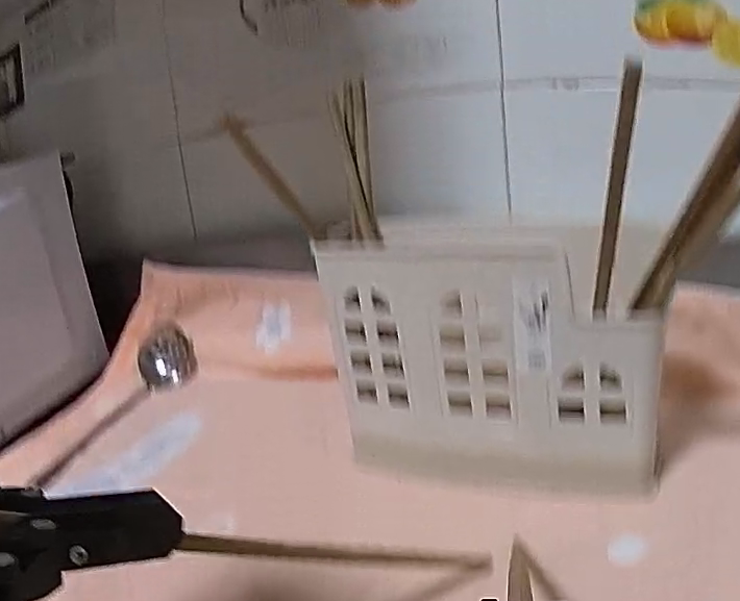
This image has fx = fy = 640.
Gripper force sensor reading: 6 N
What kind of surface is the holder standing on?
It is standing on a peach-coloured covering with pale patches.
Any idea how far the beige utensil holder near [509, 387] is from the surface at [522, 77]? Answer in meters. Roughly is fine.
0.25 m.
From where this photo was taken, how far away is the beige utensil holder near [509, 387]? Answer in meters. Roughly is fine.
0.33 m.
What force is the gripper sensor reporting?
The gripper force sensor is reporting 6 N.
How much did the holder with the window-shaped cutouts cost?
The photo doesn't show its price, so I can't tell.
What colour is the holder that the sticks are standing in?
Off-white or cream.
